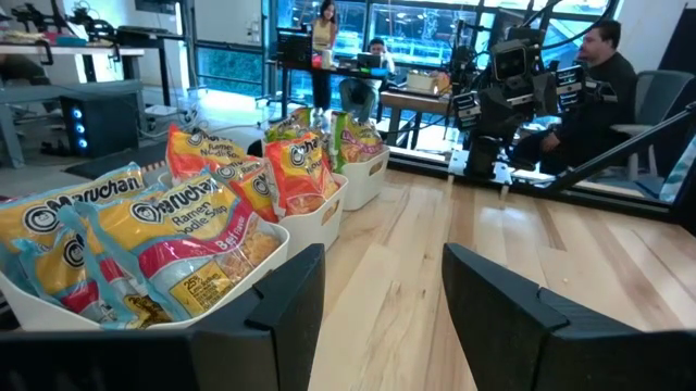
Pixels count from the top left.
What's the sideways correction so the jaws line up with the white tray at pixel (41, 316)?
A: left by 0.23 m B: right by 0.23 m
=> A
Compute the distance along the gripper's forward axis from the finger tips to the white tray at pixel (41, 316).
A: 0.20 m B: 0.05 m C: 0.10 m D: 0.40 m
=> C
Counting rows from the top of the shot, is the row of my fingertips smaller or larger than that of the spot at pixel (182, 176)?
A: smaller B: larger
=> B
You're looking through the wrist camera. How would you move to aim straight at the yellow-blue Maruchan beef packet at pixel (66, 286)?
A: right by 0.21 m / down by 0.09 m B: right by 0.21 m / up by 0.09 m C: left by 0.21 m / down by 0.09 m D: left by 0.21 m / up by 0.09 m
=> C
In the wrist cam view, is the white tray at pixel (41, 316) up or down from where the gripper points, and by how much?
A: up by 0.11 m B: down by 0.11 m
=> B
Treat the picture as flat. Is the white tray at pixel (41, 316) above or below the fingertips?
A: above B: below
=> B
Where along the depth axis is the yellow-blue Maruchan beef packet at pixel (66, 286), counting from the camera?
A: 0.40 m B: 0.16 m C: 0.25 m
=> C
